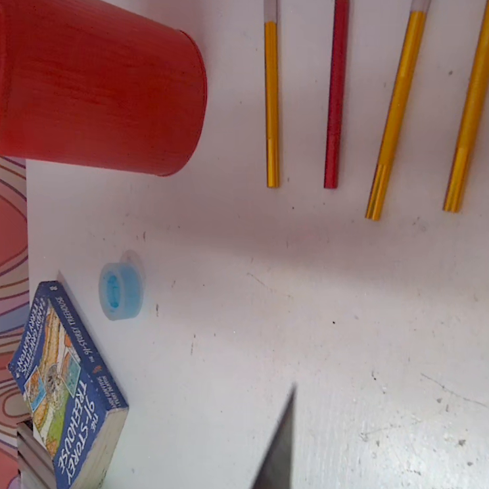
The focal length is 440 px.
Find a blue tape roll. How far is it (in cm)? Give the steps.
Location: (119, 289)
Edge pixels: (118, 262), (124, 319)
Size in pixels = √((124 - 118)² + (319 - 262)²) = 57 px
True size ≈ 5.0 cm
Distance = focal length · true size / size in pixels = 440 · 5.0 / 57 = 38.6 cm
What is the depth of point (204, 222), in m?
0.343
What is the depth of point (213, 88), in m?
0.325
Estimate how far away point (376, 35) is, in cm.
23.3
